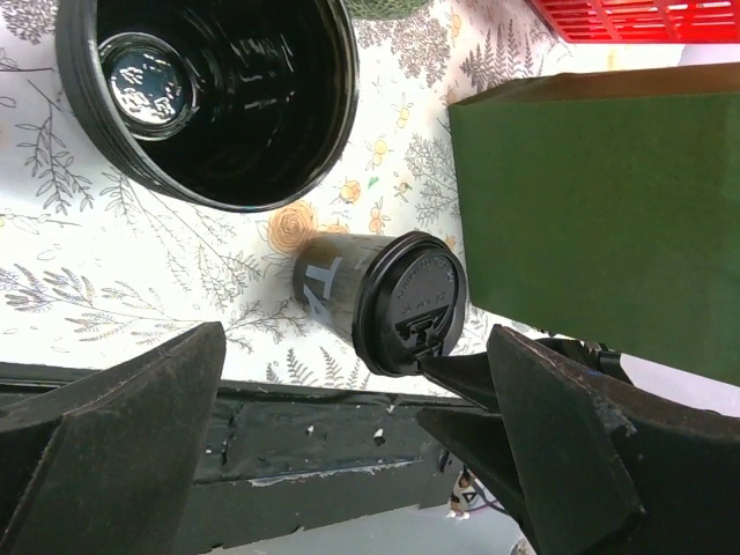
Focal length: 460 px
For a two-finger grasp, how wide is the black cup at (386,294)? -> 4.1 inches.
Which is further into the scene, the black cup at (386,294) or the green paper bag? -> The green paper bag.
